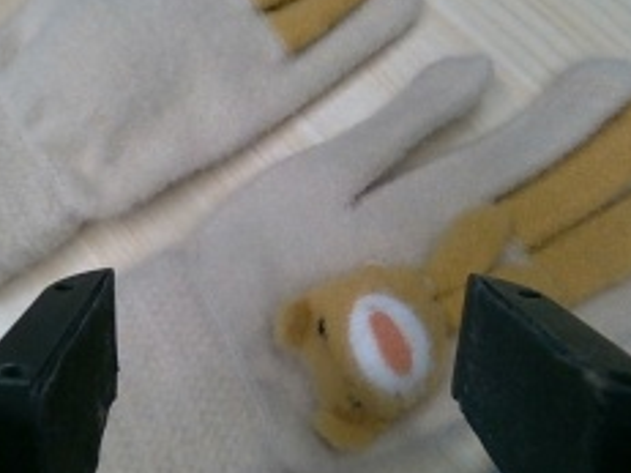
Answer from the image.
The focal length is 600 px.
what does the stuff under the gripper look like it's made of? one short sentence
It looks like soft knitted or fleecy fabric.

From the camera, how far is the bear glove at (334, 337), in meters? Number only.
0.153

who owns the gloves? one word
Unknown

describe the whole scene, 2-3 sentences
Two grey-beige gloves with some mustard-coloured fingers lie on a pale, wood-like surface. The nearer one has a small tan stuffed animal face with a white muzzle and an orange-pink nose. Dark gripper fingers show at the lower left and right, and the image is a bit blurry.

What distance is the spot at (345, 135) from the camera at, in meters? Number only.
0.192

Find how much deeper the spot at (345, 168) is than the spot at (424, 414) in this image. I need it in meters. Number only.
0.026

